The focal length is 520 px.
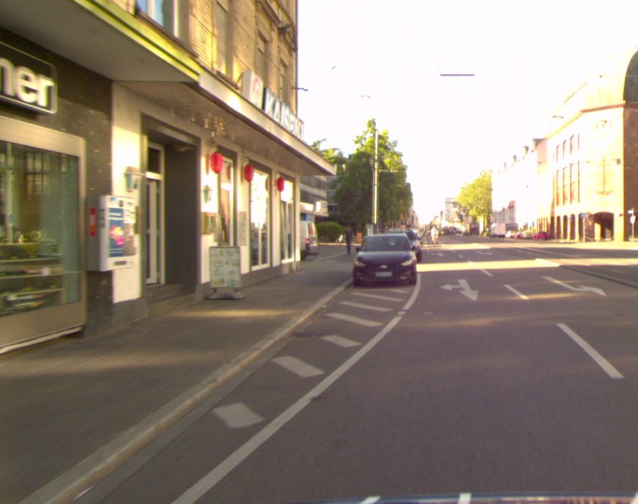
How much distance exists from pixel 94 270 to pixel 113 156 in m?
1.93

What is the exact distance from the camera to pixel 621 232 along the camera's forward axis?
5356cm

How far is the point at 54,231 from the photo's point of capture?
320 inches

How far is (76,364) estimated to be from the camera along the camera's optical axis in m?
7.43

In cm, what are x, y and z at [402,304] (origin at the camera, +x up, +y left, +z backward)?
(-118, -196, -1159)

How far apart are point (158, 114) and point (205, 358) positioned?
4780 mm

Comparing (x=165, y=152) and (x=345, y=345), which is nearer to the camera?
(x=345, y=345)

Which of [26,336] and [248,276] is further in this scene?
[248,276]

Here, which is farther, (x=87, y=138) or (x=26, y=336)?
(x=87, y=138)

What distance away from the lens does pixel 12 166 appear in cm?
853

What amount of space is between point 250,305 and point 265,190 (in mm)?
5983

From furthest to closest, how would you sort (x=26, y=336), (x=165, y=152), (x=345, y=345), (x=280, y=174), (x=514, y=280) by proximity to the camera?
(x=280, y=174), (x=514, y=280), (x=165, y=152), (x=345, y=345), (x=26, y=336)

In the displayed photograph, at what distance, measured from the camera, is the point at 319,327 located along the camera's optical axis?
9.64 metres

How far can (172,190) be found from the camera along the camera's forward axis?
38.4 feet

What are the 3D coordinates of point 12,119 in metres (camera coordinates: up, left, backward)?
(1.45, 3.12, -6.78)

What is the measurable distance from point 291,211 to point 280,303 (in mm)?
7827

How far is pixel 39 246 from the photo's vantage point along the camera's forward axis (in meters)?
8.22

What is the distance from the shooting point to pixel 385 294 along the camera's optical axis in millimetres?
13647

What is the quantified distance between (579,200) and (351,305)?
5896cm

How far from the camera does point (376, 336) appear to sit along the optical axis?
331 inches

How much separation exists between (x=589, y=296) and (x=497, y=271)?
7607 millimetres

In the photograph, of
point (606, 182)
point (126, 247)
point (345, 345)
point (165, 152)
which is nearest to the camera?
point (345, 345)

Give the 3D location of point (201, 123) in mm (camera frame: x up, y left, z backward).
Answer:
(2430, 2013, -10791)
